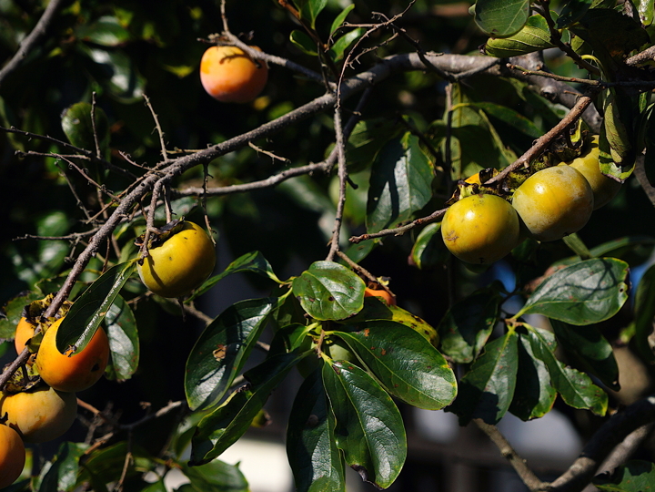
the cluster of persimmon at (528,209) longest dimension: 0.137 m
the green leaf at (314,448) → the cluster of persimmon at (528,209) length: 0.265 m
